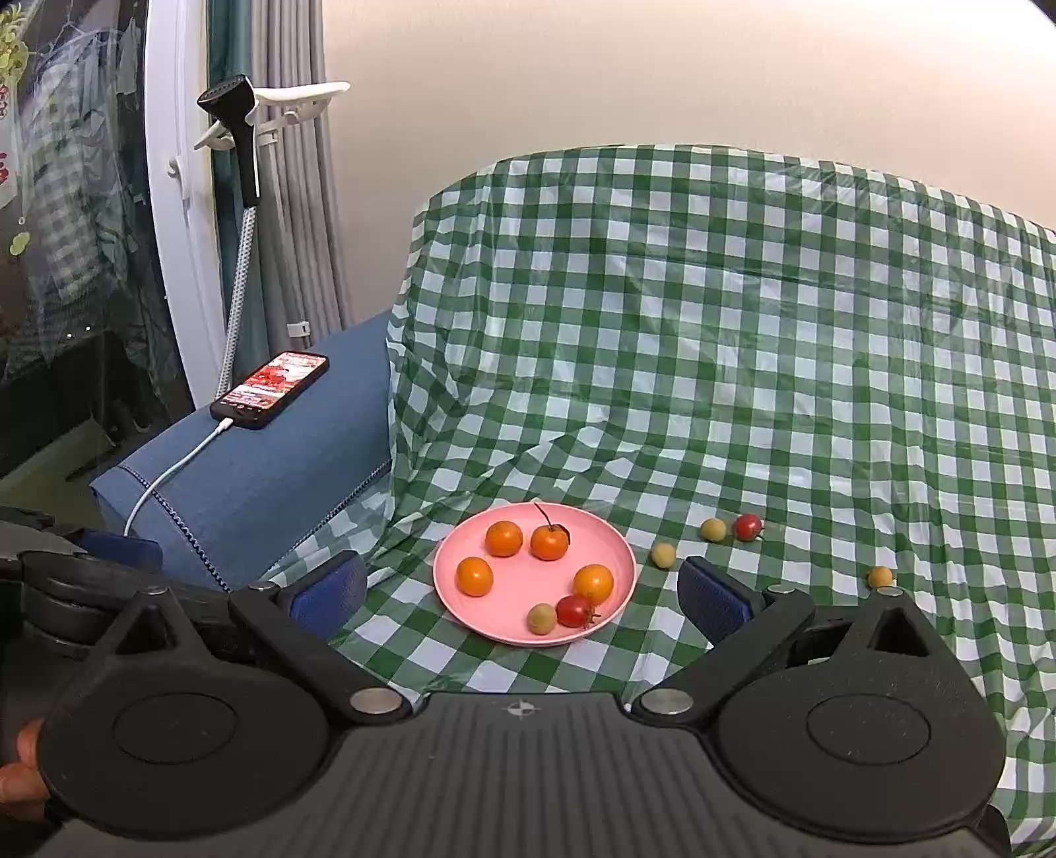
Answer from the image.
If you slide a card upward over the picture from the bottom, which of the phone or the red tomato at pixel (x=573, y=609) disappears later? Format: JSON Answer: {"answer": "the phone"}
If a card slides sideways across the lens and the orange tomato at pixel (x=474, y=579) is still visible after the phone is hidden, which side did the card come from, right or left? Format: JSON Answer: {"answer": "left"}
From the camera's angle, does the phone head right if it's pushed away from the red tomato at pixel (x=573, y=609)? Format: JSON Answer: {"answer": "no"}
